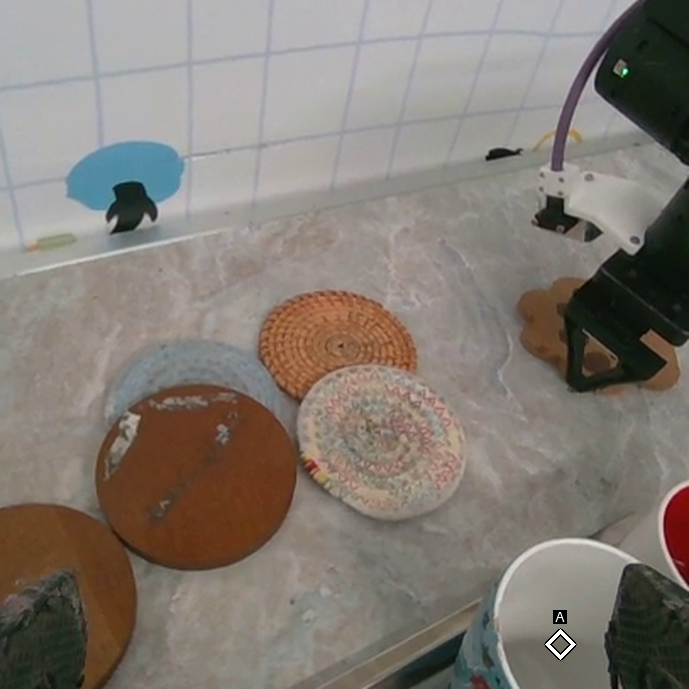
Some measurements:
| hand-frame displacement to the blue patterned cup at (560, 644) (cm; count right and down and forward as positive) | 10, 18, 15 |
